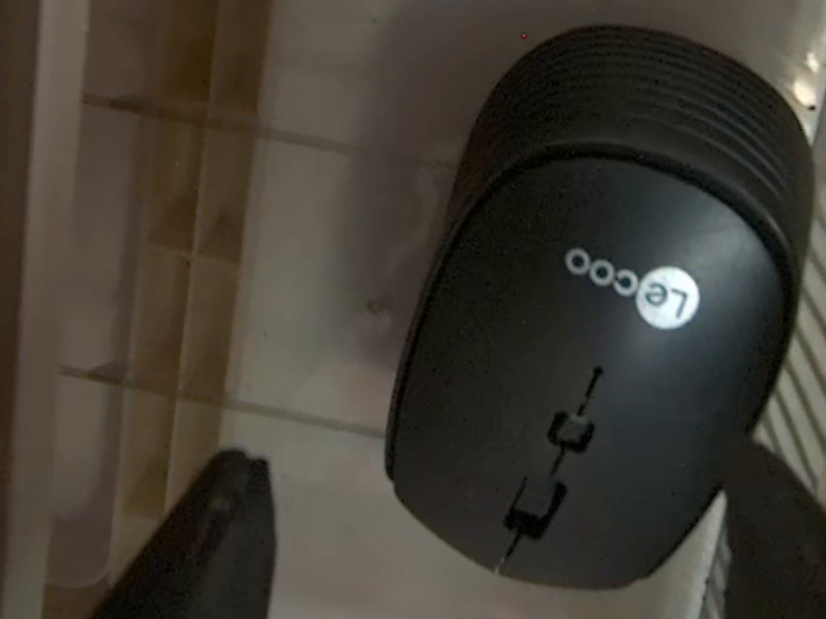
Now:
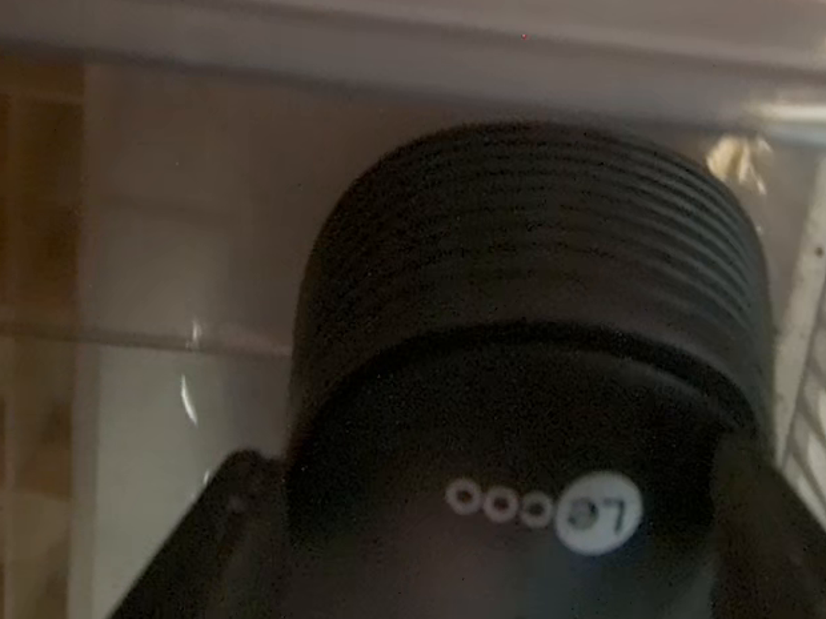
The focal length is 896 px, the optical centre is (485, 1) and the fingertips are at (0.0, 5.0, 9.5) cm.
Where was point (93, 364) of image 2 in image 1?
[262, 166]
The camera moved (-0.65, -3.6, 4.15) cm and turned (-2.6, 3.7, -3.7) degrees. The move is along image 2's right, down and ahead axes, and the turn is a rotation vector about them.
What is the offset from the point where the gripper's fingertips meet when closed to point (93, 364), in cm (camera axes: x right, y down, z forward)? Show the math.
Same point in image 1: (262, 166)
Lens distortion: small
Without the rotation = (262, 166) rotated by (2.6, -3.7, 3.7) degrees = (192, 110)
Parallax in y = 110 - 364 = -254 px
Pixels from centre = 110 - 1 = 109 px
Depth = (focal length × move down - pixels from centre × move ahead) / parallax = (896 × (-3.6) - 109 × 4.15) / (-254) = (-3225.6 - 452.35) / (-254) = -3677.95 / (-254) = 14.5 cm
Right of the camera ≈ -6.3 cm
Down from the camera ≈ 5.5 cm
Offset = (right, down, depth) - fingertips = (-6.3, 5.5, 14.5) - (0.0, 5.0, 9.5) = (-6.3, 0.5, 5.0) cm
Between the fingers? no
